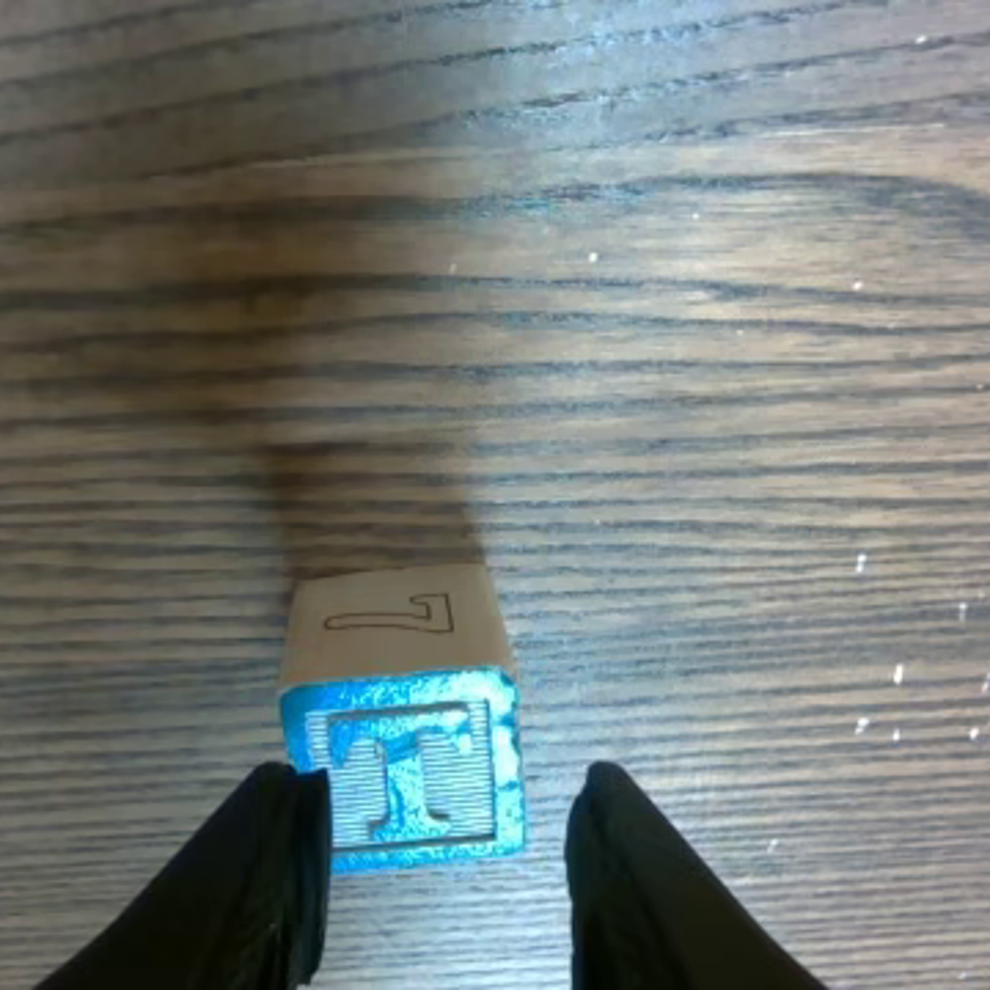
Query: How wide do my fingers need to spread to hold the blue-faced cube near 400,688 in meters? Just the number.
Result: 0.028
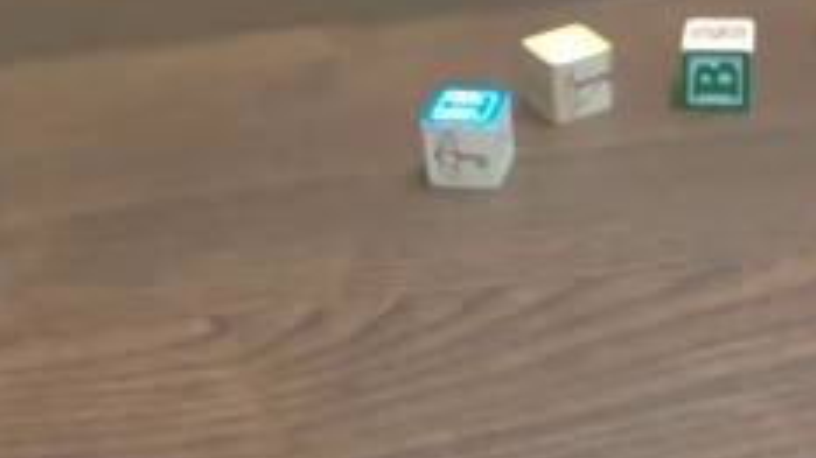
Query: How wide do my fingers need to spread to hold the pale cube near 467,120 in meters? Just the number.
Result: 0.035
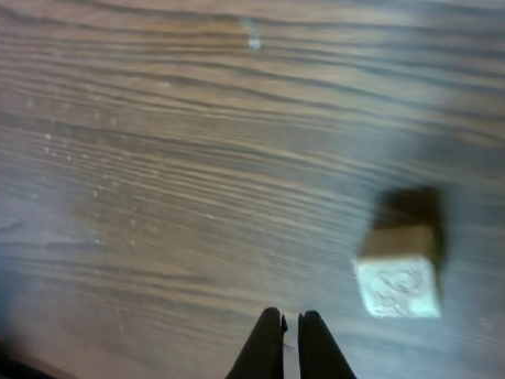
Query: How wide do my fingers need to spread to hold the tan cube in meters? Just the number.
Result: 0.032
